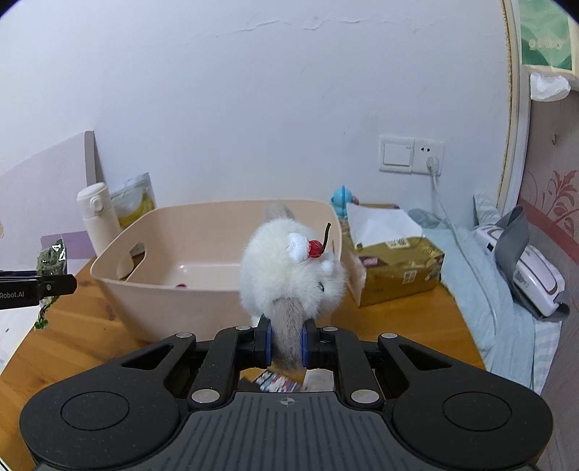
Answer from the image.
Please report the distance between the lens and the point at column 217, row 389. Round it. 6 centimeters
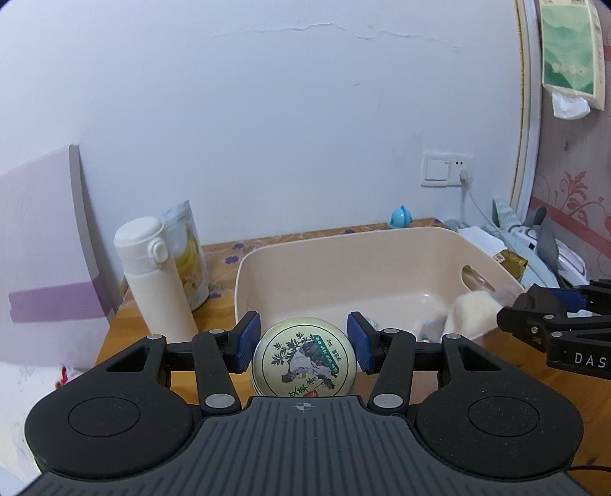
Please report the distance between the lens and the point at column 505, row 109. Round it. 60 centimeters
